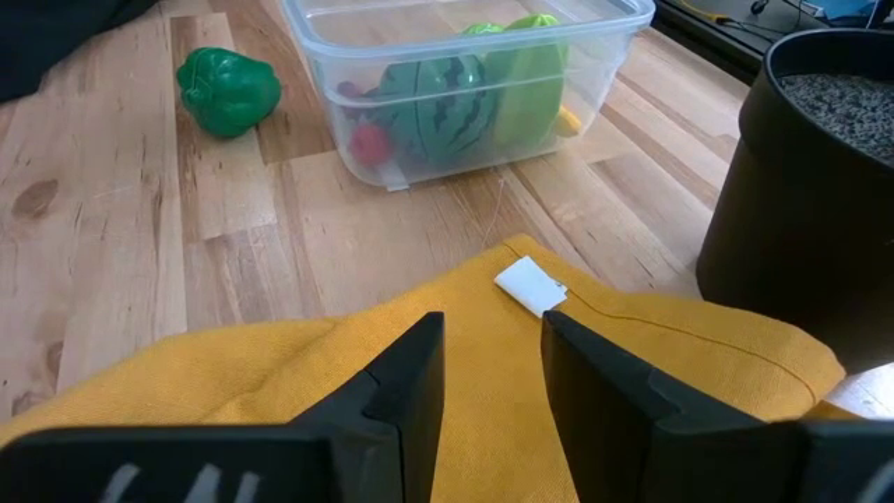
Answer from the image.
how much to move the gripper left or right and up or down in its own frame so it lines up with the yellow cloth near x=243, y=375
8 centimetres to the left / 4 centimetres down

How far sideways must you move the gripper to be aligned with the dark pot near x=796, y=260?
11 centimetres to the right

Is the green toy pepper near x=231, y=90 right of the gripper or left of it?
Left

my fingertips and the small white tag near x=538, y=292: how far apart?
8 centimetres

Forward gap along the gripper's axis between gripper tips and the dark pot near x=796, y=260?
5 centimetres

